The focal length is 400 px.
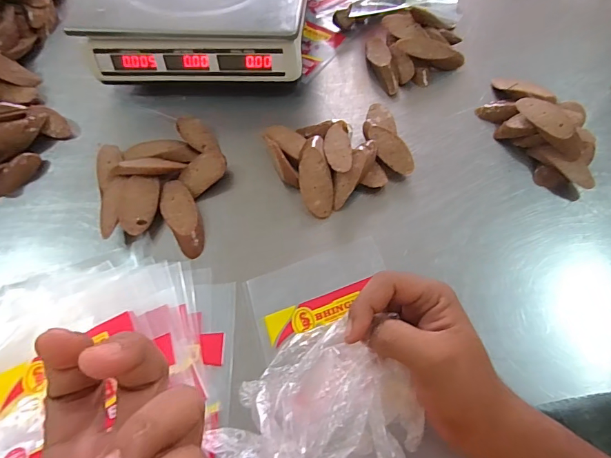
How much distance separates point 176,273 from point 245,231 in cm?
9.0

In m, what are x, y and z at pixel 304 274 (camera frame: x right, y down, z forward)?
(0.002, 0.050, 0.468)

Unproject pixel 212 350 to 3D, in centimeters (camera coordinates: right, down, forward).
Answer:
(-9.1, 12.2, 44.0)

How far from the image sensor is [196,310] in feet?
1.51

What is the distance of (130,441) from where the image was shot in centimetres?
17.5

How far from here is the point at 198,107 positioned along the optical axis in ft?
2.04

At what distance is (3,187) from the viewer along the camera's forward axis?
57.8cm

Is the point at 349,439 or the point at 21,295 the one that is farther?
the point at 21,295

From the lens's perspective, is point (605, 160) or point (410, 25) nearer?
point (605, 160)

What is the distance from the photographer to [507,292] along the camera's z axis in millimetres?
426

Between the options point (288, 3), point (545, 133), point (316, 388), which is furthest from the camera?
point (288, 3)

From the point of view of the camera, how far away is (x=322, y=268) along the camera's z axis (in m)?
0.47

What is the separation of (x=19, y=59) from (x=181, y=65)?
0.32 metres

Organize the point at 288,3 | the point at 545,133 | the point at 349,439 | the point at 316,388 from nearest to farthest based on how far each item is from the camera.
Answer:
the point at 349,439 < the point at 316,388 < the point at 545,133 < the point at 288,3

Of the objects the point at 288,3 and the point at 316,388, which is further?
the point at 288,3

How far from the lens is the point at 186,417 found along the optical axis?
0.640ft

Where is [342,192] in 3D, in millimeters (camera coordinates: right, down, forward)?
(48, -47, 493)

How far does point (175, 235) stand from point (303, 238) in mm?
151

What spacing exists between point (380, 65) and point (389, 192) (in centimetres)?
21.9

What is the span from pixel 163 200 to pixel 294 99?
0.818ft

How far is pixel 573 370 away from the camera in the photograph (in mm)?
382

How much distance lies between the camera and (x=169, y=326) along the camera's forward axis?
45.0 cm

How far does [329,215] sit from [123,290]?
9.56 inches
